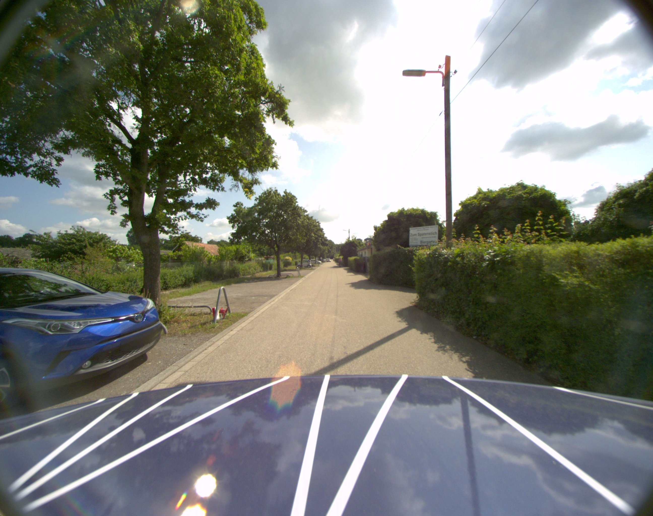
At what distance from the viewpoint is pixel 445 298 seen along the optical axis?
541 centimetres

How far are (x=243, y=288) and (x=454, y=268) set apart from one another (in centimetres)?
1188

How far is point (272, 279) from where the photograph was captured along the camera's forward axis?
64.2 ft

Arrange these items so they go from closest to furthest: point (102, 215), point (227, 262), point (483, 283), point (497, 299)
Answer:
1. point (497, 299)
2. point (483, 283)
3. point (102, 215)
4. point (227, 262)

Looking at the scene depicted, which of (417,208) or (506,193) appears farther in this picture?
(417,208)

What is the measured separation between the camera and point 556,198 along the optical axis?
9493mm

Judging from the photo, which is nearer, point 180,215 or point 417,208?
point 180,215

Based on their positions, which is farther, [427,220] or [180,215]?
[427,220]

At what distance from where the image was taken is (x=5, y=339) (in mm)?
2438

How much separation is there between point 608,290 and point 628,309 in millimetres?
223

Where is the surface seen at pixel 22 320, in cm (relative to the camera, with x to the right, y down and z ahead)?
(-372, 73, 280)

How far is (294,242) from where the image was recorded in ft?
67.4

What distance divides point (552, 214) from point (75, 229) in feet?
99.9

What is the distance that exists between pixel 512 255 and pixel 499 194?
824 centimetres

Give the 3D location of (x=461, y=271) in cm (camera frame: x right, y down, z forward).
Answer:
(272, 23, 466)

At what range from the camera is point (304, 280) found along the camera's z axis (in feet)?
58.6

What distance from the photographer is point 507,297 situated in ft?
11.5

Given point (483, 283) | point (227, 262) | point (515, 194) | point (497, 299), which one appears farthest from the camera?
point (227, 262)

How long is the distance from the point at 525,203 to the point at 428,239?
13.2 ft

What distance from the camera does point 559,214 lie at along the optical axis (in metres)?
9.01

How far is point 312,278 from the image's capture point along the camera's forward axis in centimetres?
1928

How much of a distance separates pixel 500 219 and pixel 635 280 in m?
8.52

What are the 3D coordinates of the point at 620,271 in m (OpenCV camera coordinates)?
(2.99, 0.11, 2.35)
